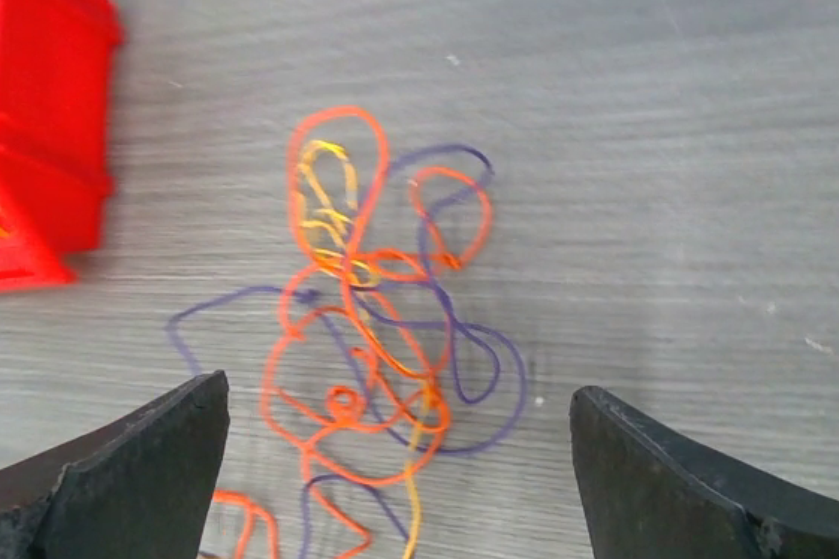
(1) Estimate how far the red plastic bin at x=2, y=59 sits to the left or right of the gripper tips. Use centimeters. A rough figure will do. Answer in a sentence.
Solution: With respect to the gripper tips, the lateral displacement of the red plastic bin at x=2, y=59 is 18 cm left.
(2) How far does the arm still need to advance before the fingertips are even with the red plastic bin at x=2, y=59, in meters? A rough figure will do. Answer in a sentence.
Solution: Projected onto the approach axis, the distance from the fingertips to the red plastic bin at x=2, y=59 comes to 0.19 m.
